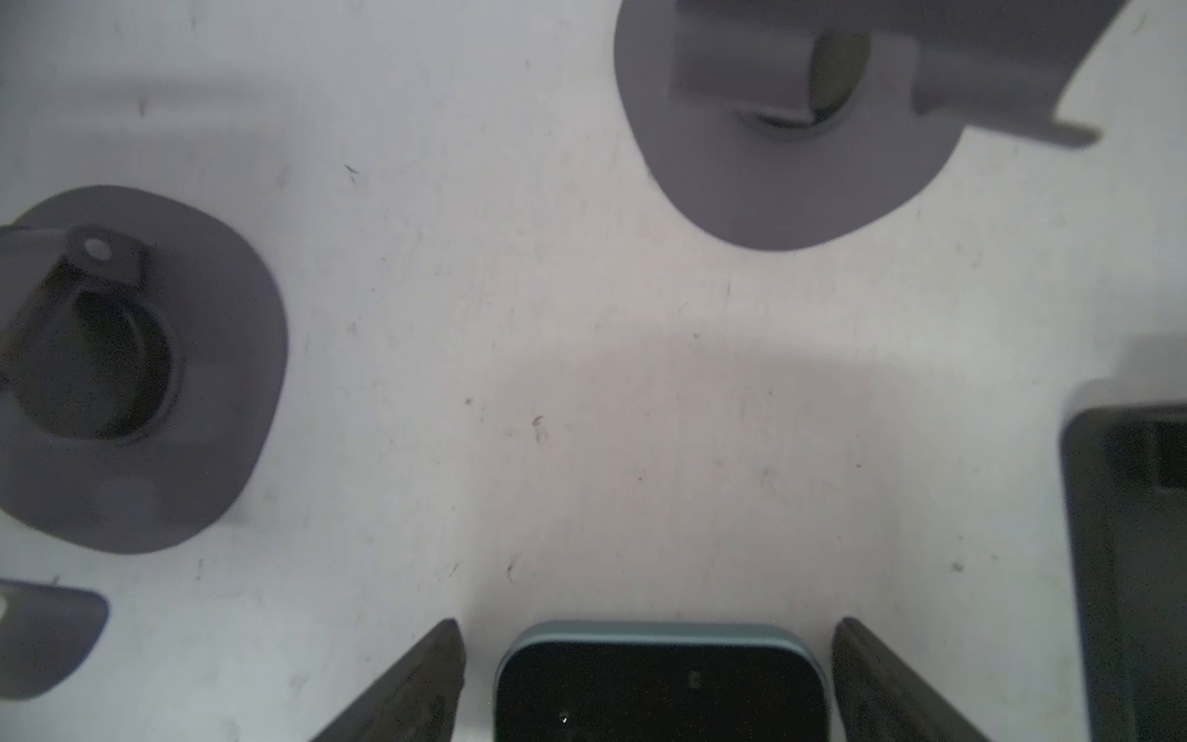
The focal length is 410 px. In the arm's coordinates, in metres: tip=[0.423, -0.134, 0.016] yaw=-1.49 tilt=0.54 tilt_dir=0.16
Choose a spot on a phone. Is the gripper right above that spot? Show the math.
Phone: pixel (662, 694)
Going straight down, the gripper lands at: (632, 643)
Error right in the picture: about 0.006 m
Error up in the picture: about -0.011 m
Picture right, in the arm's axes = (cos(yaw), sin(yaw)) = (cos(-1.49), sin(-1.49)) = (0.081, -0.997)
Picture up, in the arm's axes = (-sin(yaw), cos(yaw)) = (0.997, 0.081)
Move = error right * picture right + error up * picture up = 0.006 * (0.081, -0.997) + (-0.011) * (0.997, 0.081) = (-0.010, -0.007) m
Target = tip + move = (0.423, -0.134) + (-0.010, -0.007) = (0.413, -0.141) m
Length of the move = sqrt((-0.010)^2 + (-0.007)^2) = 0.012 m
Lined up (within 0.02 m)? 0.012 < 0.02, so yes
